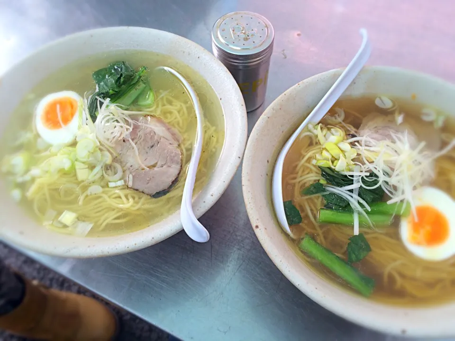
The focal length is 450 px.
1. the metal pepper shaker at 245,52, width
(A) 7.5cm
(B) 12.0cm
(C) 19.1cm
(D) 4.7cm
D
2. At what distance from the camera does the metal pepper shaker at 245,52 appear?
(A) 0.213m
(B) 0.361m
B
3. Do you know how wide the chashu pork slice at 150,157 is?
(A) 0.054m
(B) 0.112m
A
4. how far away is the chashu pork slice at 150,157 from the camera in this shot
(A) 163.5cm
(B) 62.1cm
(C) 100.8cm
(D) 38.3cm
D
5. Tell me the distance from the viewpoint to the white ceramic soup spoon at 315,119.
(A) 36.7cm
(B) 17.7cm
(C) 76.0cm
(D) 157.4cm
A
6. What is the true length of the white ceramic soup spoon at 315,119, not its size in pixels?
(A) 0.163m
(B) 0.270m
A
